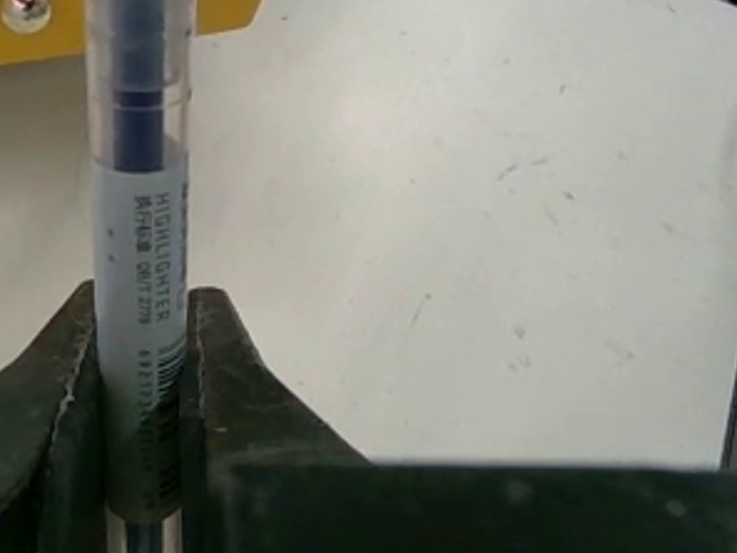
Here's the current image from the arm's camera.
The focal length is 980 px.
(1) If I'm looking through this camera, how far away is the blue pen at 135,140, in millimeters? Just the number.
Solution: 91
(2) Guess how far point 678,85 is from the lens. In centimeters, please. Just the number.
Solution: 64.9
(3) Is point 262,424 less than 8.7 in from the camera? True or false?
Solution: true
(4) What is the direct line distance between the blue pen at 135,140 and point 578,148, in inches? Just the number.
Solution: 20.8
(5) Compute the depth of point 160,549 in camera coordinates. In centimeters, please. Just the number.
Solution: 12.1
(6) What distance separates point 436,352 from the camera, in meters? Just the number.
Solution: 0.493
